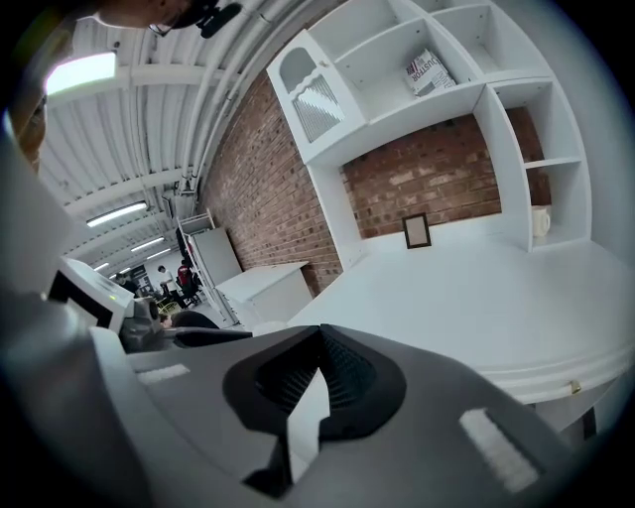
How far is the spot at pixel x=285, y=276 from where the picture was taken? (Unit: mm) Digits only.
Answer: 1067
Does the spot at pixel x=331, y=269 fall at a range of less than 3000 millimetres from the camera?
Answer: yes
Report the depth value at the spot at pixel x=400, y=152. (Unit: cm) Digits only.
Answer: 58.4
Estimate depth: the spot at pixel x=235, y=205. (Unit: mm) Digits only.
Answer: 1775
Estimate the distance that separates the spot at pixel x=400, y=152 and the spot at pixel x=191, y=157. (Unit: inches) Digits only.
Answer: 119.7
